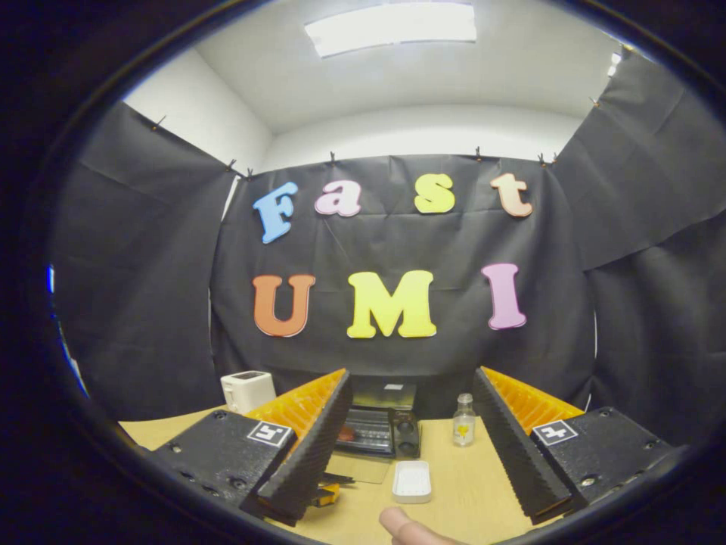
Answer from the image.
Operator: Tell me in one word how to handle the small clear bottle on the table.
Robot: Gently
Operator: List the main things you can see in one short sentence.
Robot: There are big letters on dark curtains, two gripper jaws, and a table with a small clear bottle, a white dish, a keyboard-like object and a white appliance.
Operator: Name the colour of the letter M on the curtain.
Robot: Bright yellow
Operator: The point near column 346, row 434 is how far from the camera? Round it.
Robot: 56 cm
